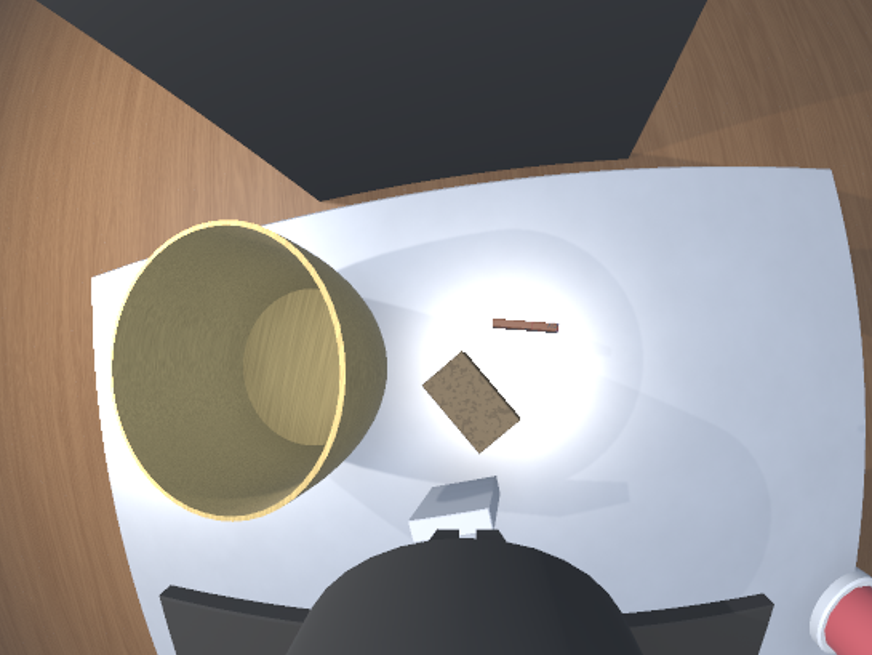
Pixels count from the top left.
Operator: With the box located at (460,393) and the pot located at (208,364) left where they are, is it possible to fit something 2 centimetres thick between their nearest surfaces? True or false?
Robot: True
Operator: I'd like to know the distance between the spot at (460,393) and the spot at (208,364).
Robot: 21 centimetres
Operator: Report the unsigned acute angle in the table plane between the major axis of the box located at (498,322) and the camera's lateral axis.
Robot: 5°
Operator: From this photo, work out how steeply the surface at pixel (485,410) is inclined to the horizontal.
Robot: 0°
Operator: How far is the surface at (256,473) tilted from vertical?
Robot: 8°
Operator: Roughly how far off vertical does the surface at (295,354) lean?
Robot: 90°
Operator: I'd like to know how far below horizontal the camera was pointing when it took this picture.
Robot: 79°
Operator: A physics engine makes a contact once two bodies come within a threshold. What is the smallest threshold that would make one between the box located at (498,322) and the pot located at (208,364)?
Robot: 8 centimetres
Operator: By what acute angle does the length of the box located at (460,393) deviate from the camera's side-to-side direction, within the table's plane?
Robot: 50°
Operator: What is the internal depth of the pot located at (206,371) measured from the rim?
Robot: 14 centimetres
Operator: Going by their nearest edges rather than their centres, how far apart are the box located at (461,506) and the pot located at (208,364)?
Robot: 6 centimetres
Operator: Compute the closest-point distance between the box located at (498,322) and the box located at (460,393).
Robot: 3 centimetres
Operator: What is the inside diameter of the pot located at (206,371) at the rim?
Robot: 17 centimetres
